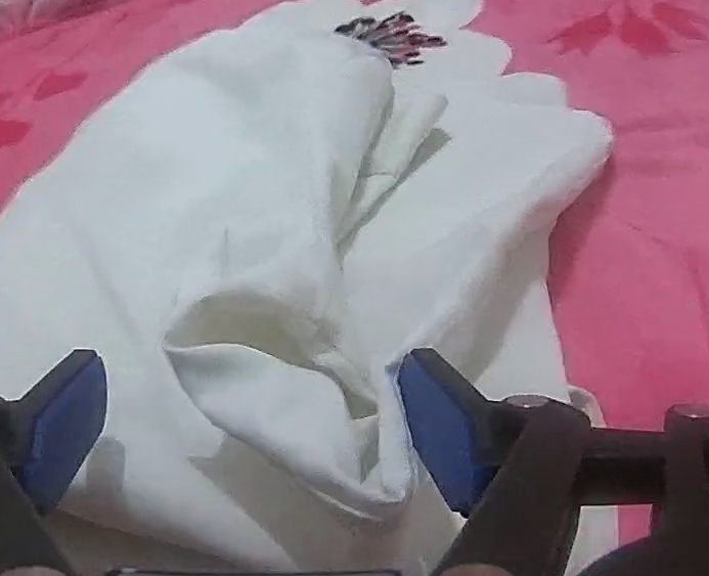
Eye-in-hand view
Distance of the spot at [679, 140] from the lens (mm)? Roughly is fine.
324
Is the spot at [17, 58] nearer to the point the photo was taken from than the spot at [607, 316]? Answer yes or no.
no
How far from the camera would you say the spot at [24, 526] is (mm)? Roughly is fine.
65
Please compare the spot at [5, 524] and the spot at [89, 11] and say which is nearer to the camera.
spot at [5, 524]
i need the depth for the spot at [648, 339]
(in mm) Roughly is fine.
220
